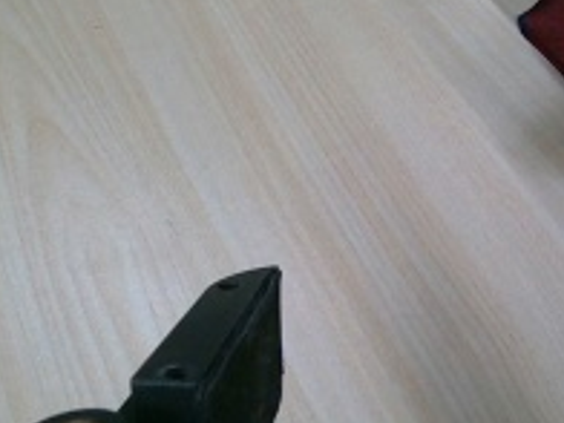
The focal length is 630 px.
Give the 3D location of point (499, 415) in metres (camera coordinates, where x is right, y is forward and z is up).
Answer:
(0.055, 0.150, -0.052)

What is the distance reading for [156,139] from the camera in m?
0.212

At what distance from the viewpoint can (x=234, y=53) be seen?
0.710 ft

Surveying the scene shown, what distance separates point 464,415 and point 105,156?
0.138 metres

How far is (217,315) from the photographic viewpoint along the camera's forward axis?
86 millimetres

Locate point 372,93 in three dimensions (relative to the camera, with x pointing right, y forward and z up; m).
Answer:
(0.029, 0.196, 0.036)

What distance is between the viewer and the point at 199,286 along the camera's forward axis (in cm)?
18.9

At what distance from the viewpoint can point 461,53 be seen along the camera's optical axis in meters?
0.192

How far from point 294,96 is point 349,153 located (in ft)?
0.091

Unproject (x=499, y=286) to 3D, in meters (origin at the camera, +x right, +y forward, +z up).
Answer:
(0.059, 0.163, -0.020)

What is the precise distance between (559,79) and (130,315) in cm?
14.5

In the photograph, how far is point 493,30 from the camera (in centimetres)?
19.2

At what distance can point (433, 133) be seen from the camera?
0.607ft

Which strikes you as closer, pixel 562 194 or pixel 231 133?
pixel 562 194

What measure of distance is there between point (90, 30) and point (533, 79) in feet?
0.499

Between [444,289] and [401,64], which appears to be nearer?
[444,289]

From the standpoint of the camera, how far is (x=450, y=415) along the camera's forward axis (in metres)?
0.154

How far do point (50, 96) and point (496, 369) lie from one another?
17.2 cm

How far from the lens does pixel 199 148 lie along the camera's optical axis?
20.7 centimetres

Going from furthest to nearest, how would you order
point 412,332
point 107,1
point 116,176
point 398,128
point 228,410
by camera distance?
point 107,1 → point 116,176 → point 398,128 → point 412,332 → point 228,410

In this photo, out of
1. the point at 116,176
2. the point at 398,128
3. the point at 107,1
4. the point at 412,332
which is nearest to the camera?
the point at 412,332

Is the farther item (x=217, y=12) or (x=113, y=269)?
(x=217, y=12)
